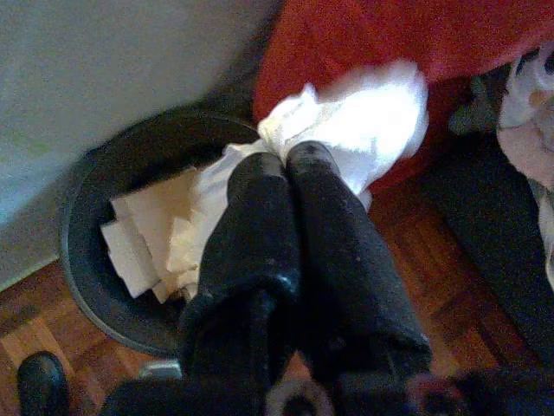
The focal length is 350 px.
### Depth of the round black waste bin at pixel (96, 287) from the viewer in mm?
397 mm

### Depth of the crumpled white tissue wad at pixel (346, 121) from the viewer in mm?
108 mm

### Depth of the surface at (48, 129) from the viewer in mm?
301 mm

